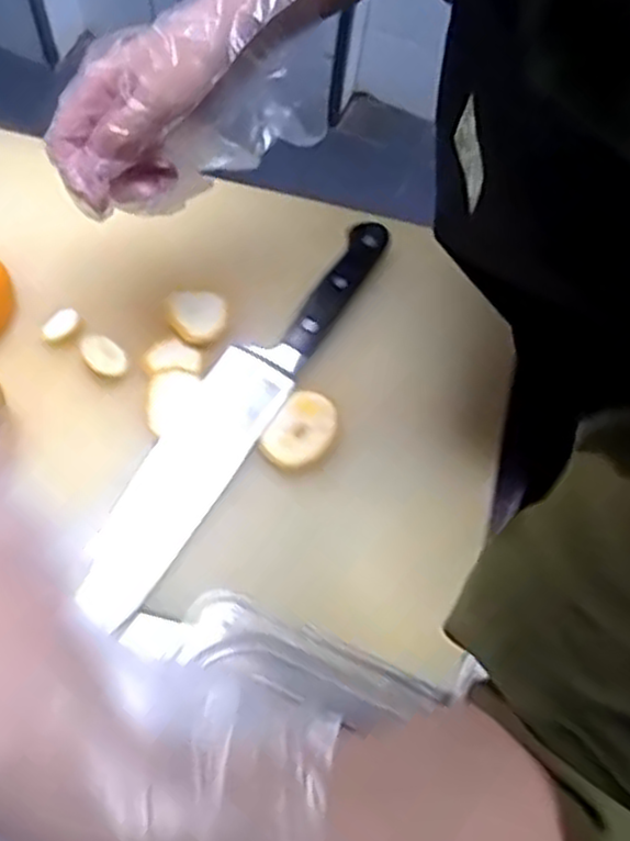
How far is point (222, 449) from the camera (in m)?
0.53
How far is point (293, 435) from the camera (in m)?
0.52
